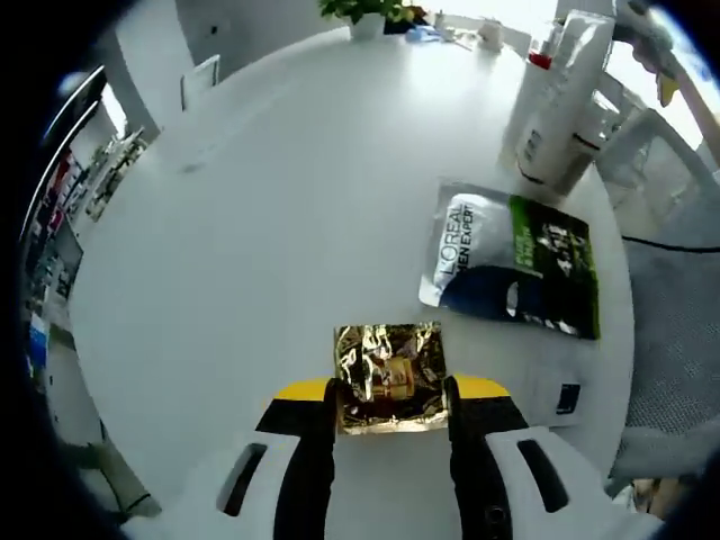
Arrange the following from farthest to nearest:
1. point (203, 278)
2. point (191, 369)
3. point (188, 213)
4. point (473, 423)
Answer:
point (188, 213), point (203, 278), point (191, 369), point (473, 423)

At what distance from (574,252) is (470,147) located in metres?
0.15

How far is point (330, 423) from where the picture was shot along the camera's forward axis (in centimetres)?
8.1

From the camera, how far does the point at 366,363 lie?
4.67 inches

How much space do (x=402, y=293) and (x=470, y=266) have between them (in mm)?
51

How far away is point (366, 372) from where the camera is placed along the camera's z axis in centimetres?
11.6

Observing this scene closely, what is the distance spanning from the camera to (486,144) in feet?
0.71

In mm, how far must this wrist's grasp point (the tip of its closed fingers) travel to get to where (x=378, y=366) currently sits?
8

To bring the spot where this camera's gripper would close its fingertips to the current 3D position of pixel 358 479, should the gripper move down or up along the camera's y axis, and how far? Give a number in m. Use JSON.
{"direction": "down", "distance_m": 0.074}

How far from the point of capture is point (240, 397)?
0.421ft

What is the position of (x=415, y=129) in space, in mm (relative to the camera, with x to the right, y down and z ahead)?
(36, -164, 229)

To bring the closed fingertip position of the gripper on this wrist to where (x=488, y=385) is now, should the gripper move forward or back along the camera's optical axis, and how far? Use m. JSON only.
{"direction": "back", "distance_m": 0.038}

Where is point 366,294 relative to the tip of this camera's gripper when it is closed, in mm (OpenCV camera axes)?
(-9, -39, 31)

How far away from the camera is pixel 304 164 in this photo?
8.40 inches

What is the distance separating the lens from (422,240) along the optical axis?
169 millimetres

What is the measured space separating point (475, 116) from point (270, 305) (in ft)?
1.05

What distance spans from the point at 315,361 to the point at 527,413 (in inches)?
5.61

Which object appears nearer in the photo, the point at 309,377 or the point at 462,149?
the point at 309,377

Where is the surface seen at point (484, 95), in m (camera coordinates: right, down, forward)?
(0.166, -0.300, 0.281)

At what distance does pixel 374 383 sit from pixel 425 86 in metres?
0.41

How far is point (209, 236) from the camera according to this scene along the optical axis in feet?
0.61

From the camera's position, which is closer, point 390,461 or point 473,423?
point 473,423

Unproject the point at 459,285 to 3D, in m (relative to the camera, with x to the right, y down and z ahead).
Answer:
(0.050, 0.005, 0.151)

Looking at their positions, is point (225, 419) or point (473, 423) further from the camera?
point (225, 419)

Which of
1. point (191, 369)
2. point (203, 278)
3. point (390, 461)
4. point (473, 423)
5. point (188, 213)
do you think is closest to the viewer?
point (473, 423)

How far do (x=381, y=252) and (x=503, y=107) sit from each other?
1.051 ft

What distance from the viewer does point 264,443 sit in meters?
0.05
